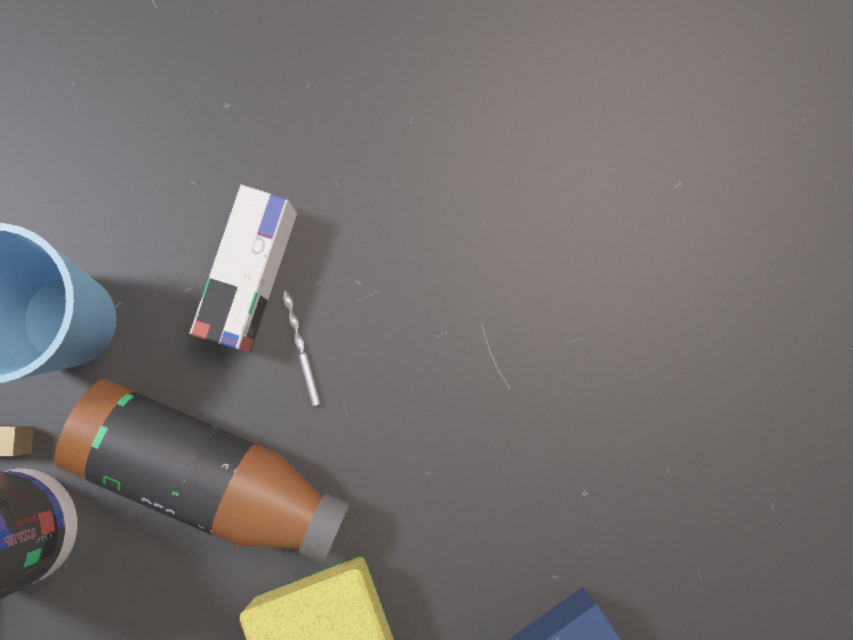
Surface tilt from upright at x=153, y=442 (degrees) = 68 deg
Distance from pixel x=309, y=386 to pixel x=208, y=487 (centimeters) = 7 cm
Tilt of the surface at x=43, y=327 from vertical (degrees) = 90 deg
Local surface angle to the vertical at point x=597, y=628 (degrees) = 90 deg
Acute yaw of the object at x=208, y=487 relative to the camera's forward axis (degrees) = 71 deg
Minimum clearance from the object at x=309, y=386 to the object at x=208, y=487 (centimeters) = 3 cm
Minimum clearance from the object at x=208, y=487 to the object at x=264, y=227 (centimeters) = 4 cm
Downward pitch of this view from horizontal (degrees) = 85 deg
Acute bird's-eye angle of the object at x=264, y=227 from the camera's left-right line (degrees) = 73 deg
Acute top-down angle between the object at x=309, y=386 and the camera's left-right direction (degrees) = 74 deg
